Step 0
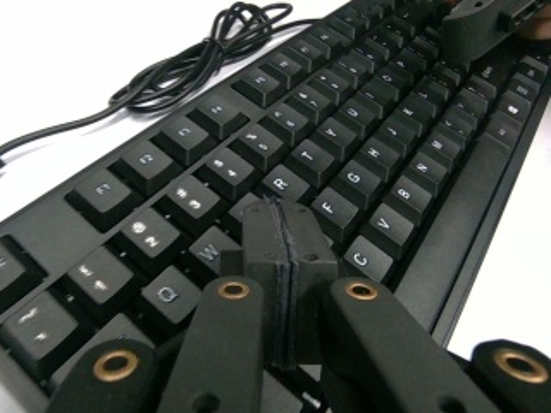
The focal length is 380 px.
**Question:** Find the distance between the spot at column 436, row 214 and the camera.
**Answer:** 15.3 cm

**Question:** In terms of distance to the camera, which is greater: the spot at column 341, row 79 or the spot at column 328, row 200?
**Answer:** the spot at column 341, row 79

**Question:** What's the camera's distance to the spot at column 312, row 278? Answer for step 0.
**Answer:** 7.8 cm

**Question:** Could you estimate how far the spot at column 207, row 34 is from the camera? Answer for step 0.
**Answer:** 21.7 cm

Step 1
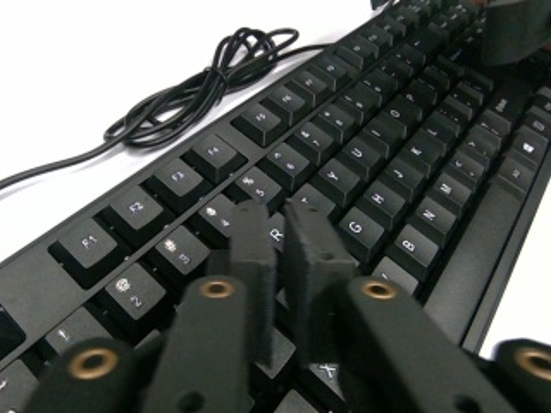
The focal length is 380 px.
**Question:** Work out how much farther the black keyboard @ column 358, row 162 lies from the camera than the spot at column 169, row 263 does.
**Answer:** 4.6 cm

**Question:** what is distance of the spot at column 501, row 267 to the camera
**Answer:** 15.2 cm

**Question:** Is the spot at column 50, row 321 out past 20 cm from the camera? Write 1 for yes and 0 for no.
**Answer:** 0

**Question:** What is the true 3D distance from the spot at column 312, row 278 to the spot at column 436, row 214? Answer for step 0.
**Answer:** 9.4 cm

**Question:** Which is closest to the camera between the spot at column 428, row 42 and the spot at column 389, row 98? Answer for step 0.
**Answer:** the spot at column 389, row 98

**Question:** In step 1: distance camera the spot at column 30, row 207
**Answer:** 13.4 cm

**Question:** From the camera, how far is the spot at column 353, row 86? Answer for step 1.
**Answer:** 19.0 cm

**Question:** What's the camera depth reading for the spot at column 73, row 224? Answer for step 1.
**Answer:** 11.5 cm

